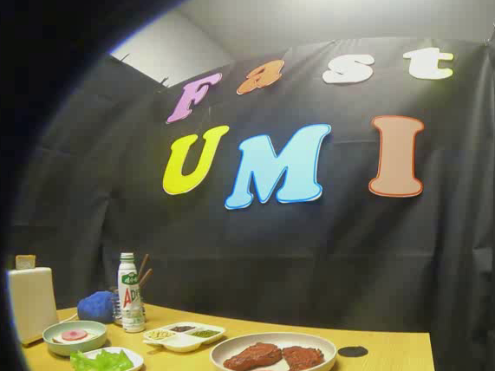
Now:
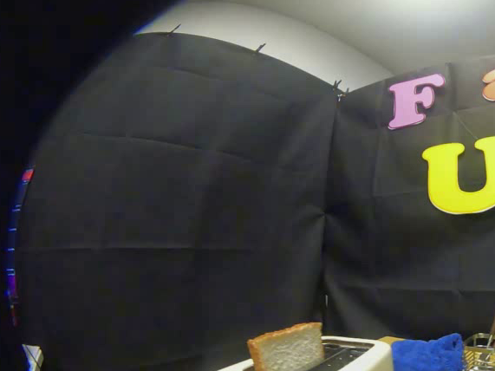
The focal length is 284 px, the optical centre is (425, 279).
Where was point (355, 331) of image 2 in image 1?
hidden
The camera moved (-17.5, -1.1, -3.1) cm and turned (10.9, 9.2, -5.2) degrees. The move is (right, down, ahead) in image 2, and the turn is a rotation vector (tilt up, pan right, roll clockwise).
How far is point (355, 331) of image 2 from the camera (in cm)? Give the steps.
Match in image 1: hidden, so can't triangulate
Depth ≈ 110.3 cm
